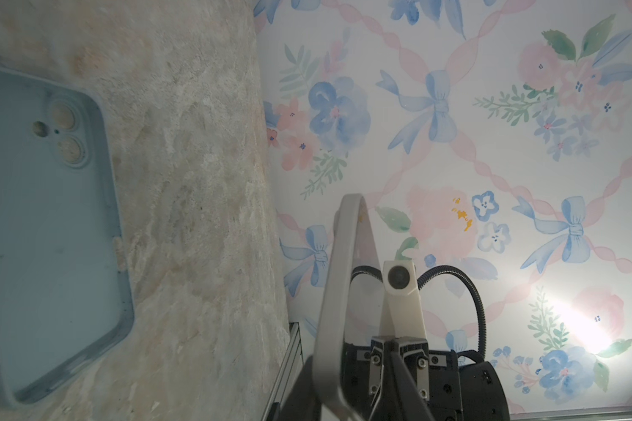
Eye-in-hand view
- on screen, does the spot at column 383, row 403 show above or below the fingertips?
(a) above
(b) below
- b
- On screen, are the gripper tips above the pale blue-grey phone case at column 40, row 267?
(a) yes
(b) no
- b
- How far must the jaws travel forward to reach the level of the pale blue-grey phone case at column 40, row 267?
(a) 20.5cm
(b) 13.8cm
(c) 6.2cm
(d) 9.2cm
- c
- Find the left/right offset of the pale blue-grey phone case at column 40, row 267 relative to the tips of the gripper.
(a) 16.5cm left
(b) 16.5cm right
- a
